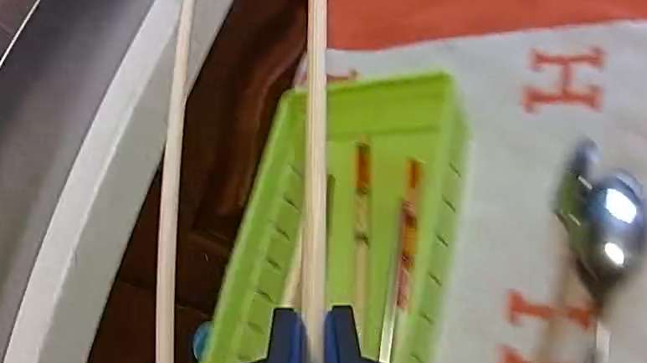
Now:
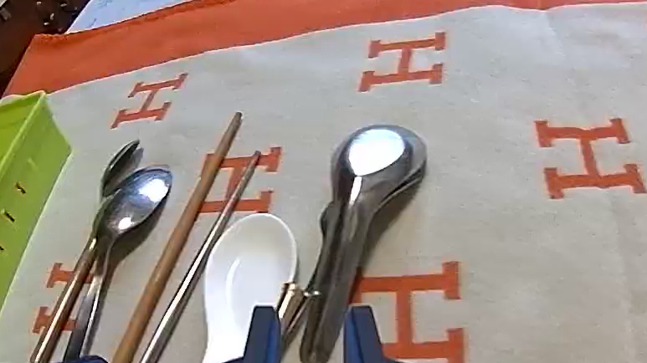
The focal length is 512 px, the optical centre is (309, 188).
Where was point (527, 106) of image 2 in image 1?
out of view
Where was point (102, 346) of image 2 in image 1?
out of view
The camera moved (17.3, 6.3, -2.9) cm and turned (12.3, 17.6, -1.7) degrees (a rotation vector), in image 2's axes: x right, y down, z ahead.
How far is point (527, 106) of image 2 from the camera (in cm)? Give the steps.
Match in image 1: out of view, so can't triangulate
Depth by eye ≈ 23.4 cm
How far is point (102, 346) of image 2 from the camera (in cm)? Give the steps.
Match in image 1: out of view, so can't triangulate
Depth by eye ≈ 22.5 cm
